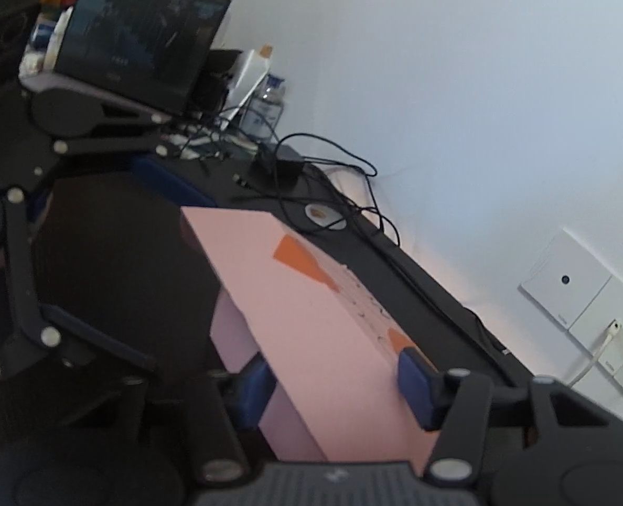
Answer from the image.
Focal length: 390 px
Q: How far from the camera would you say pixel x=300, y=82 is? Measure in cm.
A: 70.0 centimeters
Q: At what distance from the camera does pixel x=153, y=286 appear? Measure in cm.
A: 30.4 centimeters
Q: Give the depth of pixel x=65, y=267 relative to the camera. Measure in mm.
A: 274 millimeters
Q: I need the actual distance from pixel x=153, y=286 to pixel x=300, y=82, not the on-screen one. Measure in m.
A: 0.542 meters
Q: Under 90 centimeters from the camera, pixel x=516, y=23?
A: yes
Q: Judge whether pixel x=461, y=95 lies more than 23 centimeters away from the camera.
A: yes
